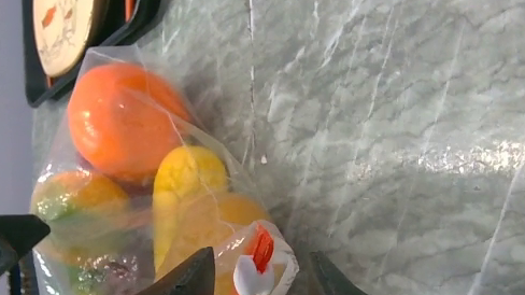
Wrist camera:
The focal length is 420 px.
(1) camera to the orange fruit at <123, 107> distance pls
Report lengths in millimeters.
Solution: Approximately 261 millimeters.
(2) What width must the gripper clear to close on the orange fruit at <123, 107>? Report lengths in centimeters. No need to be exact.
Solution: It measures about 7 centimeters.
